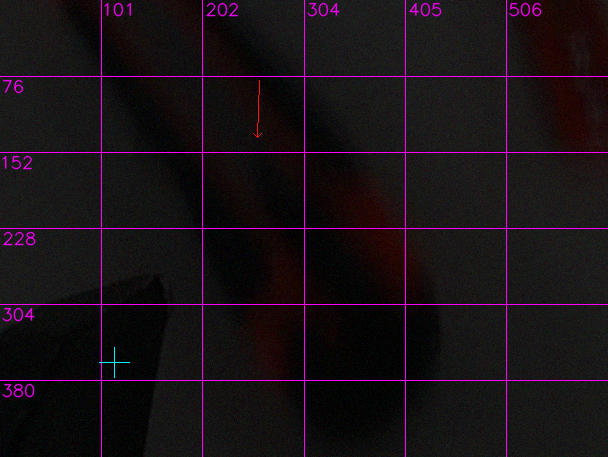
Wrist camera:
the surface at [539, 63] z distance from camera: 19.3 cm
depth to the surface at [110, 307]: 8.8 cm
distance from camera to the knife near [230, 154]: 18.2 cm
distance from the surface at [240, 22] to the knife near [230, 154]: 3.2 cm
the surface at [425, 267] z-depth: 17.9 cm
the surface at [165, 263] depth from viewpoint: 18.0 cm
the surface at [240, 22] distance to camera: 19.6 cm
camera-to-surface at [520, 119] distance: 18.9 cm
